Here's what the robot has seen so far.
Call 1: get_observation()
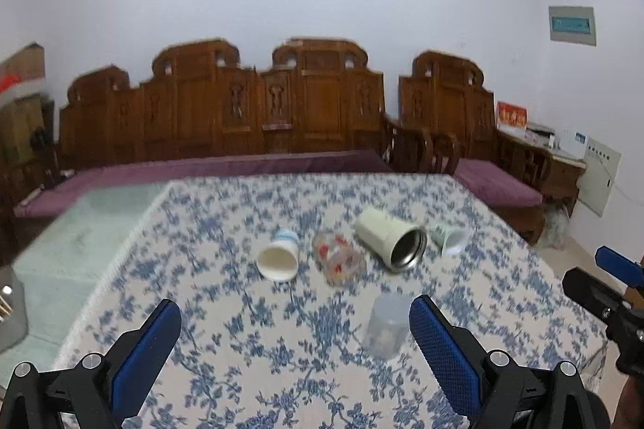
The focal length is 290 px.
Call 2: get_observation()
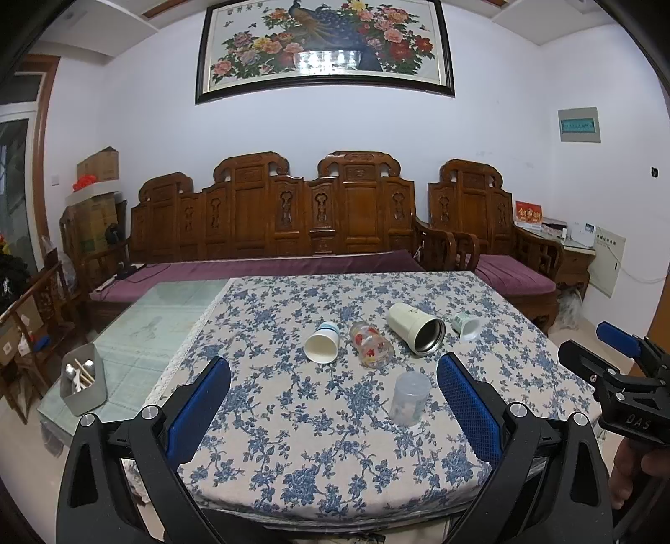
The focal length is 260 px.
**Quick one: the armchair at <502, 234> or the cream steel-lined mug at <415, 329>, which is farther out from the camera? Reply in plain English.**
It's the armchair.

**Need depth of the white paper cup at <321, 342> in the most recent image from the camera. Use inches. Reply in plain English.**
The camera is 20.3 in from the white paper cup at <321, 342> in the most recent image.

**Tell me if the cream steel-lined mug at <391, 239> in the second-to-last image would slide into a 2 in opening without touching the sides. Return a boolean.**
false

